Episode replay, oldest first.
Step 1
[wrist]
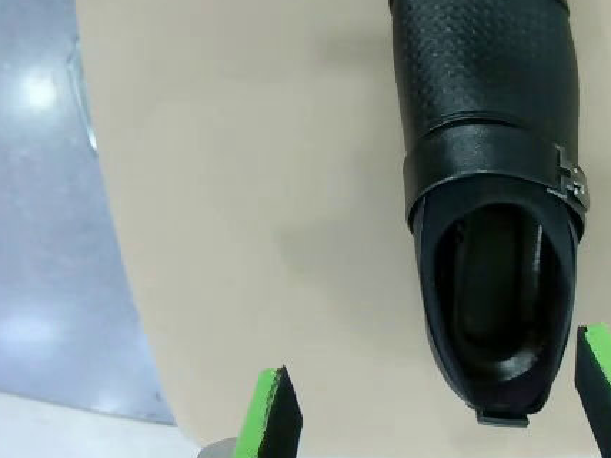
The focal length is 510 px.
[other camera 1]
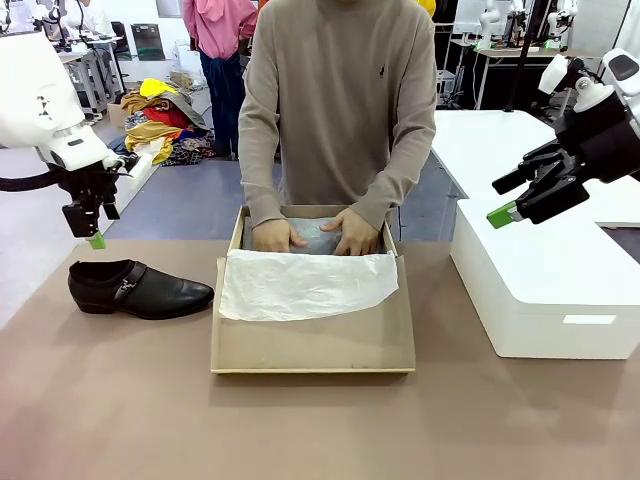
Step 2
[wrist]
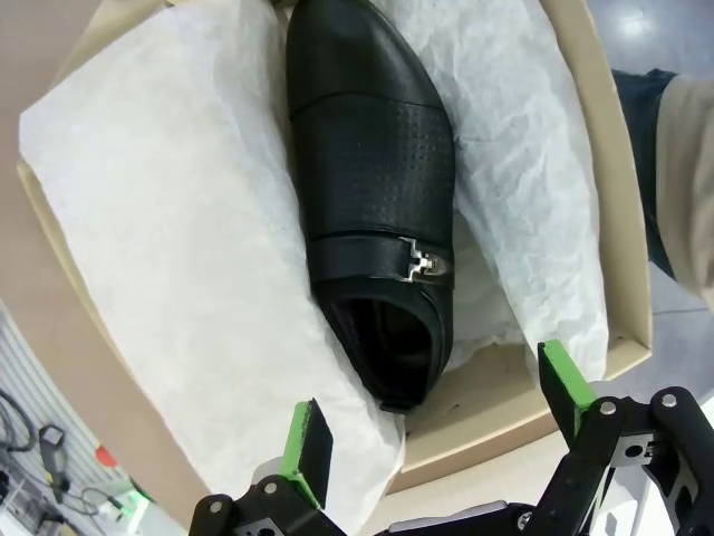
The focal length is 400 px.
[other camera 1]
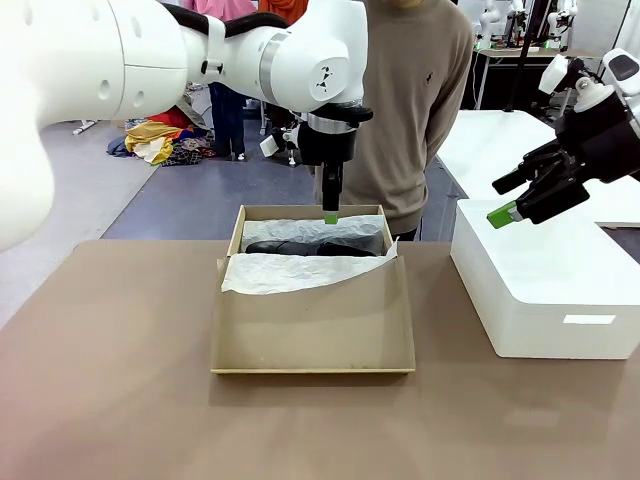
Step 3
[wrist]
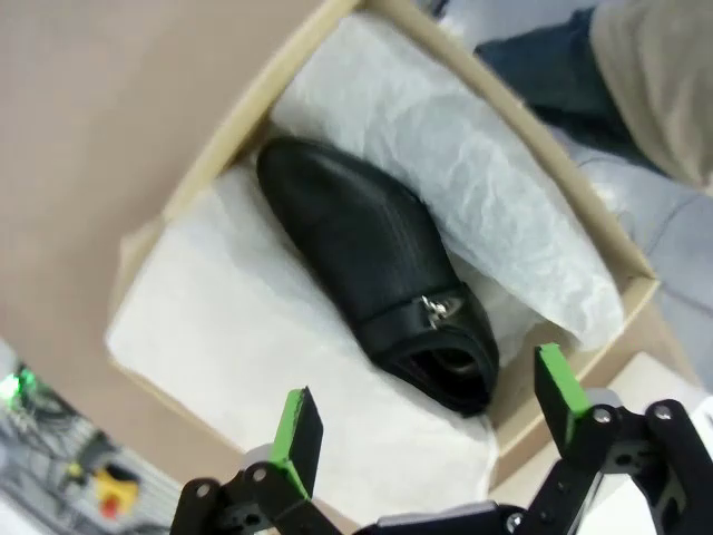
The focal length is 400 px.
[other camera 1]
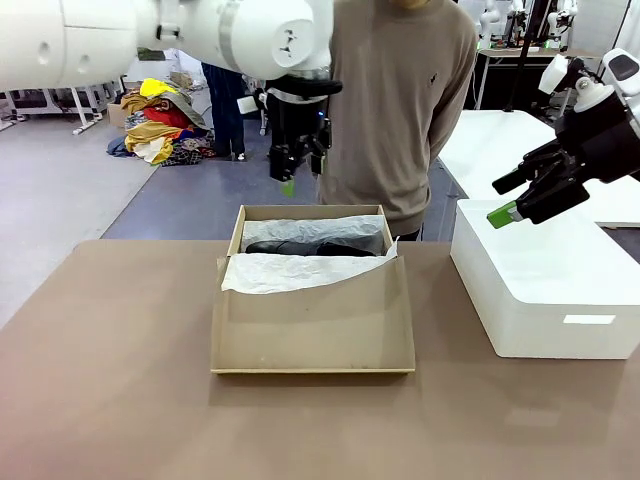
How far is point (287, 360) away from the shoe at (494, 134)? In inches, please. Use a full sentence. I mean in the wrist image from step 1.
The direct distance between point (287, 360) and the shoe at (494, 134) works out to 8.4 in.
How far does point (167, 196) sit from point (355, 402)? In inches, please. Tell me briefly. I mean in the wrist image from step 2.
Straight-line distance, point (355, 402) to point (167, 196): 6.6 in.
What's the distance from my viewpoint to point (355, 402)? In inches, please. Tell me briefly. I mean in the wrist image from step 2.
Point (355, 402) sits 9.7 in from the camera.
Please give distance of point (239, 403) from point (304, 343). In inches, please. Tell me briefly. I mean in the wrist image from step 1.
Straight-line distance, point (239, 403) to point (304, 343): 3.2 in.
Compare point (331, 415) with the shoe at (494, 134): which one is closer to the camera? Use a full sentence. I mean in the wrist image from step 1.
Between point (331, 415) and the shoe at (494, 134), the one more in the foreground is the shoe at (494, 134).
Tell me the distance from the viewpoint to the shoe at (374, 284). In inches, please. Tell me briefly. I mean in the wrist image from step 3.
The depth of the shoe at (374, 284) is 10.7 in.
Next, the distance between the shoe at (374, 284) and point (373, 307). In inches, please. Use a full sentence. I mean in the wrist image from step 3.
The straight-line distance between the shoe at (374, 284) and point (373, 307) is 0.6 in.
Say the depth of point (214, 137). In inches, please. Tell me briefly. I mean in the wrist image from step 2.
The picture puts point (214, 137) at a depth of 7.1 in.
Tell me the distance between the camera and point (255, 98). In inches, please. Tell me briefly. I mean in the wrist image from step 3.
The depth at point (255, 98) is 8.9 in.
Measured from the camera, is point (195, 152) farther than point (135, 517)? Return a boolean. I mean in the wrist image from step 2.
false
